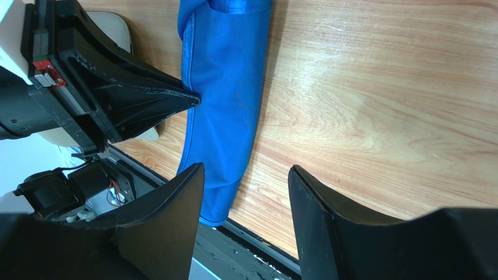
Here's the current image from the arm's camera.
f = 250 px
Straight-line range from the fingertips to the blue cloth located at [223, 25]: 10.5 cm.
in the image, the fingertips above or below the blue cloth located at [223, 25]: Below.
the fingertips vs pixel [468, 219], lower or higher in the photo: Higher.
